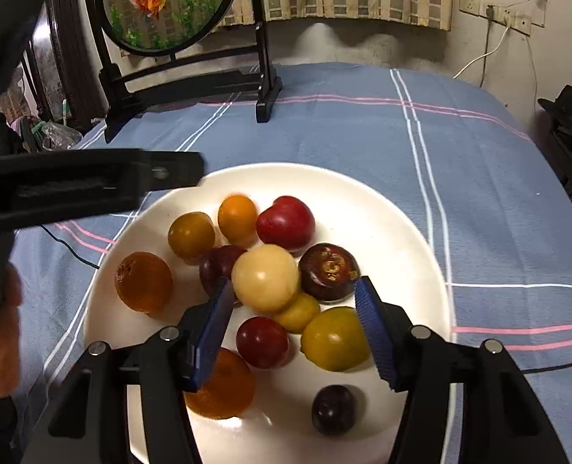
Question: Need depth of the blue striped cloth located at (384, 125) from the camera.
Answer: 29.7 centimetres

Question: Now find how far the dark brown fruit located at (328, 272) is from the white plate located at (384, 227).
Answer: 5.7 centimetres

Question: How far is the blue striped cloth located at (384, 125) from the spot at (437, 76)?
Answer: 28.1 centimetres

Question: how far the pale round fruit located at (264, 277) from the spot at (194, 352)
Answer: 7.5 centimetres

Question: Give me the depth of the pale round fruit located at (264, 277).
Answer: 14.4 centimetres

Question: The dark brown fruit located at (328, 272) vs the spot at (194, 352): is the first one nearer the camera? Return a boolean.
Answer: false

